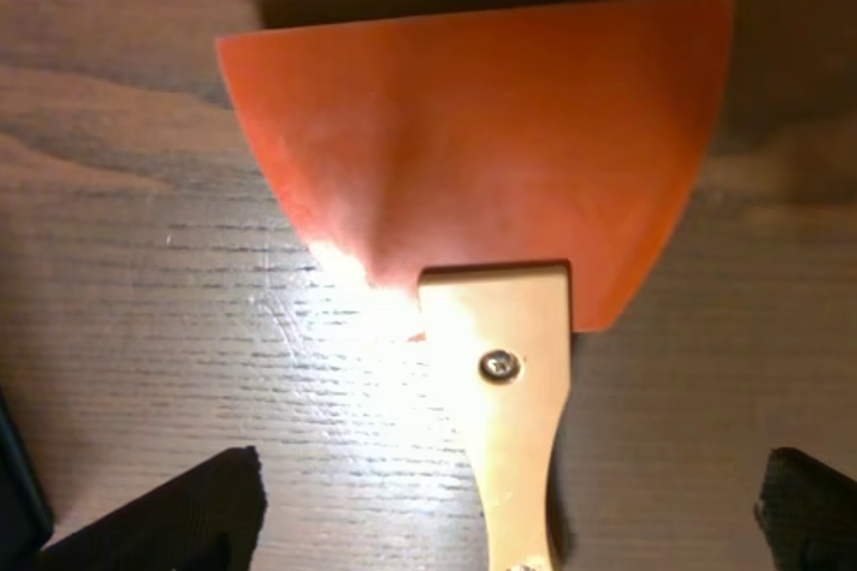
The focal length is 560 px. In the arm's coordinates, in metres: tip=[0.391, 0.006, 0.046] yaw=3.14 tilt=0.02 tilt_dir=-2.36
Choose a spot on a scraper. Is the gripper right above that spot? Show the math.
Scraper: pixel (480, 140)
Spot straight below the gripper: (505, 369)
Gap right in the picture ≈ -0.005 m
Gap up in the picture ≈ 0.053 m
Picture right, in the arm's axes = (cos(yaw), sin(yaw)) = (cos(3.14), sin(3.14)) = (-1.000, 0.002)
Picture up, in the arm's axes = (-sin(yaw), cos(yaw)) = (-0.002, -1.000)
Move = gap right * picture right + gap up * picture up = -0.005 * (-1.000, 0.002) + 0.053 * (-0.002, -1.000) = (0.005, -0.053) m
Goal = tip + move = (0.391, 0.006) + (0.005, -0.053) = (0.396, -0.047) m
Length of the move = sqrt(0.005^2 + (-0.053)^2) = 0.053 m
Lined up (within 0.02 m)? 0.053 >= 0.02, so no
